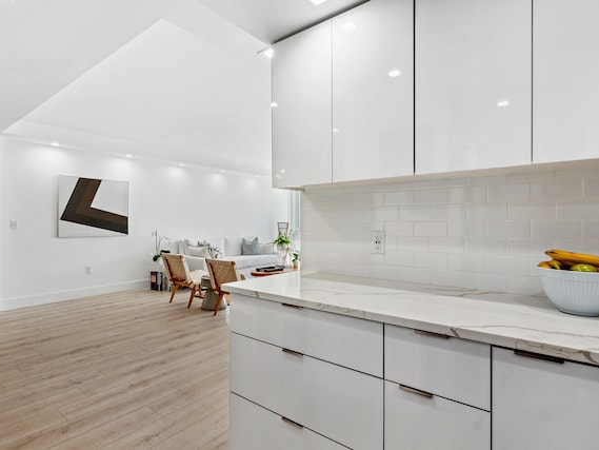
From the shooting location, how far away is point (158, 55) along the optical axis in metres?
2.73

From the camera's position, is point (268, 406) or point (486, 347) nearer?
point (486, 347)

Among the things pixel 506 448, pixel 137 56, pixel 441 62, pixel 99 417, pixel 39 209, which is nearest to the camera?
pixel 506 448

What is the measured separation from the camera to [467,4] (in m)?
1.35

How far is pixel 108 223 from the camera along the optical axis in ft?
18.4

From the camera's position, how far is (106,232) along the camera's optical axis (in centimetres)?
560

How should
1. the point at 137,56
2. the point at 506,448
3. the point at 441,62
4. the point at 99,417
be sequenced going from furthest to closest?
the point at 137,56 > the point at 99,417 > the point at 441,62 > the point at 506,448

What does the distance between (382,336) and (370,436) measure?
0.37 meters

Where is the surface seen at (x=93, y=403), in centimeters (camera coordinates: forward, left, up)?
(223, 141, -121)

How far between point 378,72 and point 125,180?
18.1 ft

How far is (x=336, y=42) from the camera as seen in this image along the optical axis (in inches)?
67.4

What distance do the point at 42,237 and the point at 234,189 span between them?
4.02 metres

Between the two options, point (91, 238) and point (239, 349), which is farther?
point (91, 238)

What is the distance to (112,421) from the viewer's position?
203cm

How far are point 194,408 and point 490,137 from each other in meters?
2.28

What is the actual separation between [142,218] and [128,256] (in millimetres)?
730

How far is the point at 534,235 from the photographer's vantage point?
146 centimetres

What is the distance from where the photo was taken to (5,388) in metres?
2.40

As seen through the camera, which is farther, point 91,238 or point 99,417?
point 91,238

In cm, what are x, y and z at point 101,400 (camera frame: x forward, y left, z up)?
(226, 137, -121)

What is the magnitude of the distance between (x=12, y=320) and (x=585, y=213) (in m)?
5.54

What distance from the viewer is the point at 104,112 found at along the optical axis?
13.0ft

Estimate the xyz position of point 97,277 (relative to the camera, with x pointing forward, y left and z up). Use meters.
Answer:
(5.51, 3.40, -0.88)
